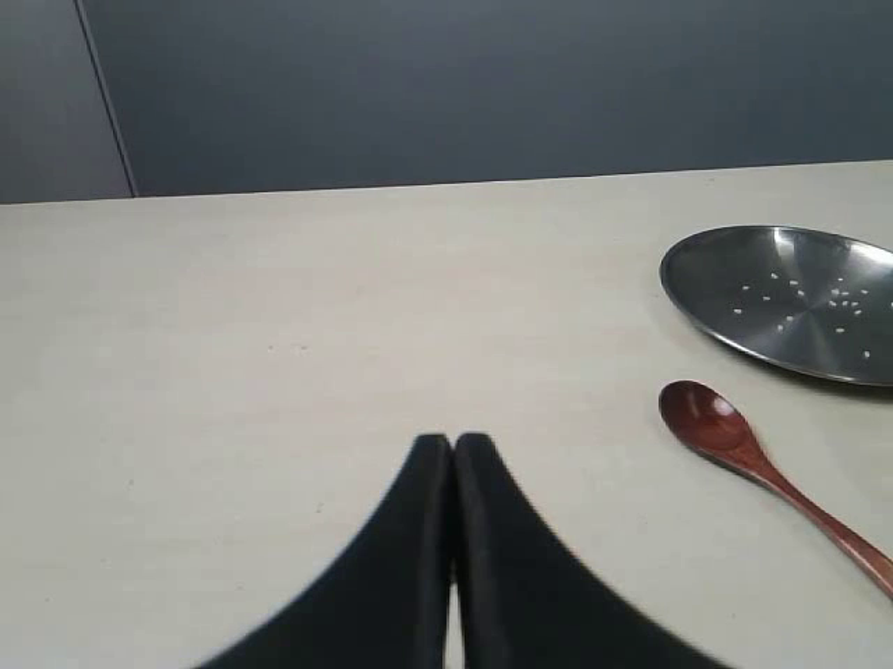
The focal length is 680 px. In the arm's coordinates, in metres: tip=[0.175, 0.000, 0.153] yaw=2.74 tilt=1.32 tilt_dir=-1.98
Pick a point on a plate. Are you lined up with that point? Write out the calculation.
Plate: at (726, 272)
Where the gripper would land if it went straight down: below the image
Gap right in the image ≈ 0.212 m
Gap up in the image ≈ 0.354 m
Image right, in the arm's axes = (cos(yaw), sin(yaw)) = (cos(2.74), sin(2.74)) = (-0.920, 0.391)
Image up, in the arm's axes = (-sin(yaw), cos(yaw)) = (-0.391, -0.920)
Move = gap right × image right + gap up × image up = 0.212 × (-0.920, 0.391) + 0.354 × (-0.391, -0.920) = (-0.333, -0.243) m
Target = tip + move = (0.175, 0.000) + (-0.333, -0.243) = (-0.158, -0.243) m
Distance to move = √((-0.333)² + (-0.243)²) = 0.412 m
Lined up (within 0.02 m)? 0.412 ≥ 0.02, so no
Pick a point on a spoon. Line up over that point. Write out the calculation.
Spoon: at (754, 457)
Where the gripper would land if it went straight down: below the image
Gap right in the image ≈ 0.158 m
Gap up in the image ≈ 0.163 m
Image right, in the arm's axes = (cos(yaw), sin(yaw)) = (cos(2.74), sin(2.74)) = (-0.920, 0.391)
Image up, in the arm's axes = (-sin(yaw), cos(yaw)) = (-0.391, -0.920)
Move = gap right × image right + gap up × image up = 0.158 × (-0.920, 0.391) + 0.163 × (-0.391, -0.920) = (-0.209, -0.088) m
Target = tip + move = (0.175, 0.000) + (-0.209, -0.088) = (-0.034, -0.088) m
Distance to move = √((-0.209)² + (-0.088)²) = 0.227 m
Lined up before the move (within 0.02 m)? 0.227 ≥ 0.02, so no
